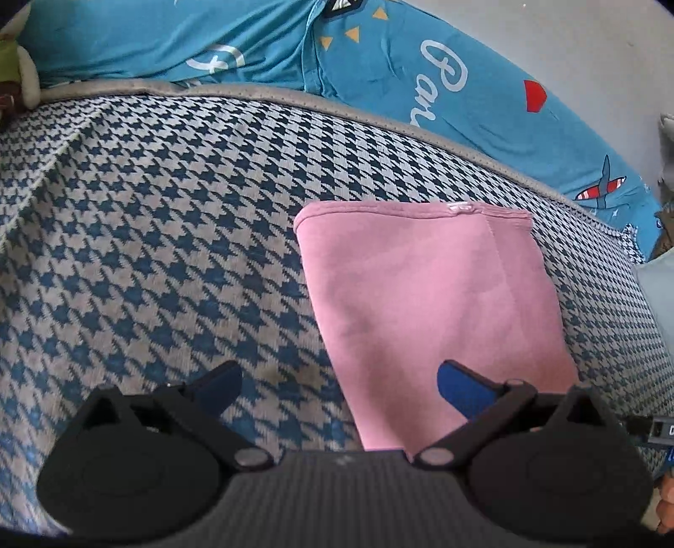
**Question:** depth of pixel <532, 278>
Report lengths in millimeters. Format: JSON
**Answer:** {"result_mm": 234}

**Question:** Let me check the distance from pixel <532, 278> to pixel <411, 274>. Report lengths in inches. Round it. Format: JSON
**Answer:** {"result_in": 5}

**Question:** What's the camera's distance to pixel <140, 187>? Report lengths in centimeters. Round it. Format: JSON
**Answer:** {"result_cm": 20}

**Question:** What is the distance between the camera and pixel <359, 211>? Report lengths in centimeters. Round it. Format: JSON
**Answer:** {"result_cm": 21}

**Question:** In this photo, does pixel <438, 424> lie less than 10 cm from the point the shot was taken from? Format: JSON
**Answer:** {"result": false}

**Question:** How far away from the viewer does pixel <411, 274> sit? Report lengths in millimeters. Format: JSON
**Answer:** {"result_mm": 206}

